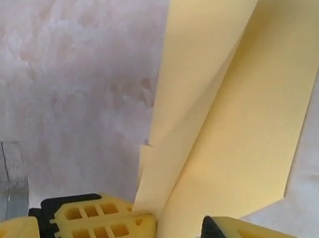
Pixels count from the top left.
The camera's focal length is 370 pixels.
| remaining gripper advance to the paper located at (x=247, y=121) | 9.7 centimetres |
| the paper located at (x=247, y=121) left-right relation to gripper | Right |
